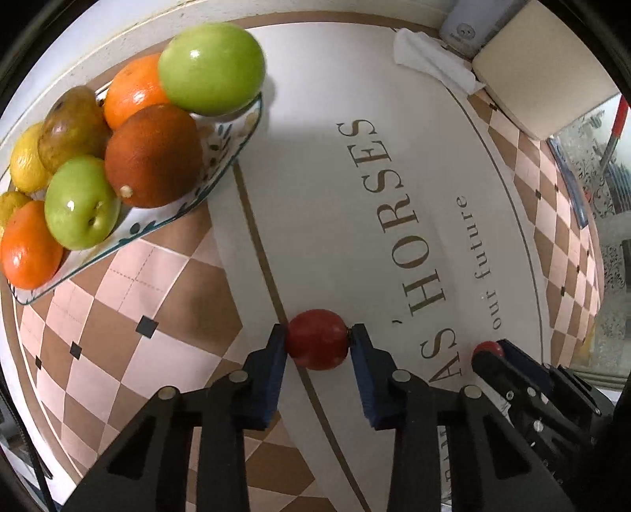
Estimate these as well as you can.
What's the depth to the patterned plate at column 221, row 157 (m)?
Depth: 0.116 m.

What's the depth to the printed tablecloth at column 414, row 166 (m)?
Depth: 0.156 m.

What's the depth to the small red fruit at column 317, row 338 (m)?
Depth: 0.107 m.

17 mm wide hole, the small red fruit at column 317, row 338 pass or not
no

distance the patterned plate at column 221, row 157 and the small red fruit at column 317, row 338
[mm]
My estimate is 108 mm.

